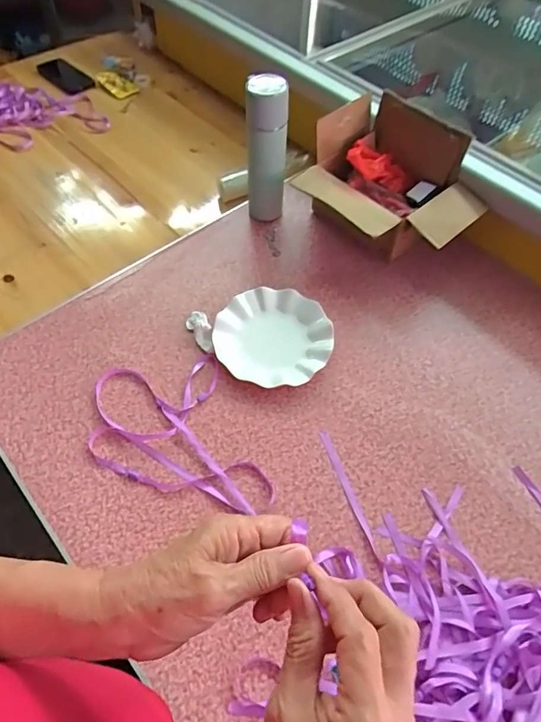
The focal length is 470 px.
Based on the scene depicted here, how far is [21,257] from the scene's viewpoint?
2.890ft

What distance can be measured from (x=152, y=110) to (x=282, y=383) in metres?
0.838

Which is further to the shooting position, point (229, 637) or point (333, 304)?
point (333, 304)

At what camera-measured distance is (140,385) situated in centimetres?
71.4

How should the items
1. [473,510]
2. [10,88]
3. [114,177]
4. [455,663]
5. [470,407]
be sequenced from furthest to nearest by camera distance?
[10,88] → [114,177] → [470,407] → [473,510] → [455,663]

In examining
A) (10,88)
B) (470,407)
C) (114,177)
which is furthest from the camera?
(10,88)

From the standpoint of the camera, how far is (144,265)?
836 millimetres

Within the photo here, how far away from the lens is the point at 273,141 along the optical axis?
0.762 meters

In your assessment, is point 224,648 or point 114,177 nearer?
point 224,648

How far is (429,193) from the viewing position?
815 mm

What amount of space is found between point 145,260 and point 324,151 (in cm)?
37.2

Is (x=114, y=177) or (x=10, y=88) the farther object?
(x=10, y=88)

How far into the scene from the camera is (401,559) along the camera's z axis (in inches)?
22.78

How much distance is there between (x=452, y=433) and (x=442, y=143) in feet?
1.547

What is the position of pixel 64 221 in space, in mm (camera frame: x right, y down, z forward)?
(-409, -278, 939)

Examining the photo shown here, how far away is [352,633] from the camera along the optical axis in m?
0.247

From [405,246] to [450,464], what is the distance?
15.66 inches

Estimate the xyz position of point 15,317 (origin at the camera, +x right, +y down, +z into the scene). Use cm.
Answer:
(-42.9, -7.3, 79.5)

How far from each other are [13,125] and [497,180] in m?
1.054

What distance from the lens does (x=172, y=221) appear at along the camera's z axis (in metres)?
1.005

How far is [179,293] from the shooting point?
0.810 meters

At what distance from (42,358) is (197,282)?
280 mm

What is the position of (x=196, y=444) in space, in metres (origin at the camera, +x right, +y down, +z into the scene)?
(-0.103, 0.116, 0.658)
